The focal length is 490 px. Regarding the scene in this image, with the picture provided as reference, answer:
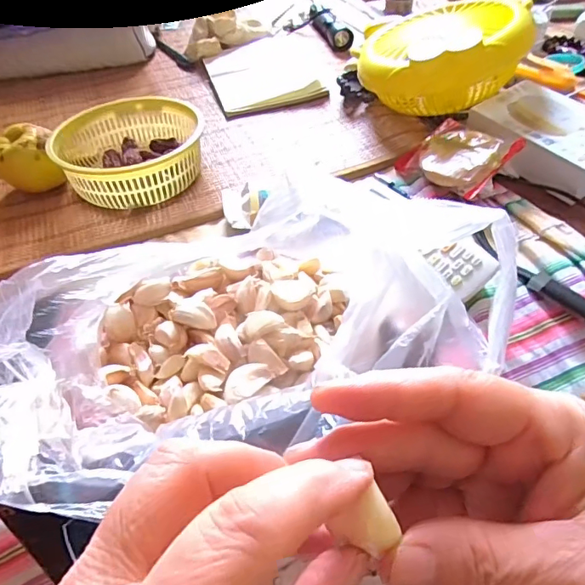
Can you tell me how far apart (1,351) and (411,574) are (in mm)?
260

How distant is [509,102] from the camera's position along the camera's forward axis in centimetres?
51.1

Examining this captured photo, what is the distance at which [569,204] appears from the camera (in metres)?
0.466

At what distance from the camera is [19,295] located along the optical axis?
0.282 m

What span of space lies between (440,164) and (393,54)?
0.138 metres

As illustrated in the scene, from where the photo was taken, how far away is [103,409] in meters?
0.312

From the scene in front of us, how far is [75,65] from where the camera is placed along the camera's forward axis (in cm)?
75.2

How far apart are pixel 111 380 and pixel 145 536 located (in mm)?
231

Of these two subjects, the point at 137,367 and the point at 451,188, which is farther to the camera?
the point at 451,188

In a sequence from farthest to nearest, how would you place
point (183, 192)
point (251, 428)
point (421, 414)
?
point (183, 192)
point (251, 428)
point (421, 414)

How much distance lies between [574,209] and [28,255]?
50.9 centimetres

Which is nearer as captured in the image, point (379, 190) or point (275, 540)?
point (275, 540)

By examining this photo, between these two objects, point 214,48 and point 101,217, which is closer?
point 101,217

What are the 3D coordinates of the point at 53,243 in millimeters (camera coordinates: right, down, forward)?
(-225, -46, 467)

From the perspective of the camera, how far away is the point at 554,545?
0.140m

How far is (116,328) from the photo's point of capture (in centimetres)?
36.5

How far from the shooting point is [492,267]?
0.373 meters

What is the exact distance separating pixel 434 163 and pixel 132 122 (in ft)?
1.095

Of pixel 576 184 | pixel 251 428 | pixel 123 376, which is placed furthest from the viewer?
pixel 576 184

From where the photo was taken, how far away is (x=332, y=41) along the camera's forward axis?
2.436 feet

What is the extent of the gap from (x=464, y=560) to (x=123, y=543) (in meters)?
0.094

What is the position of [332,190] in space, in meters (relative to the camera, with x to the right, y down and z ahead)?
(0.039, -0.099, 0.479)

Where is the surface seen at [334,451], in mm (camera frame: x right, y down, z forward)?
(13, 50, 156)
